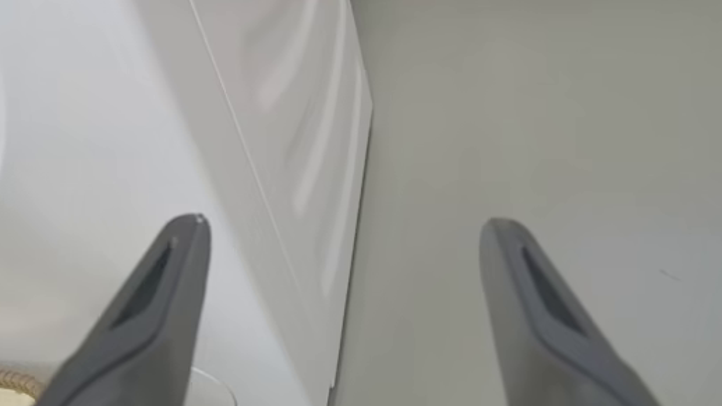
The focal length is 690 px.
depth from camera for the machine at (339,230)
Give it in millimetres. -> Roughly 587 mm.
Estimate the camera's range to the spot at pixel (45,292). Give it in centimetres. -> About 40.8 cm from the camera.
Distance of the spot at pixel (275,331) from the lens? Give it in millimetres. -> 419 mm, roughly.
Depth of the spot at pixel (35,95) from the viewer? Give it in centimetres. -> 30.5 cm.
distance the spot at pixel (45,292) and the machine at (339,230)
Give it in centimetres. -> Somewhere around 25.0 cm.
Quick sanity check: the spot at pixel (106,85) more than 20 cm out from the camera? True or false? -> true
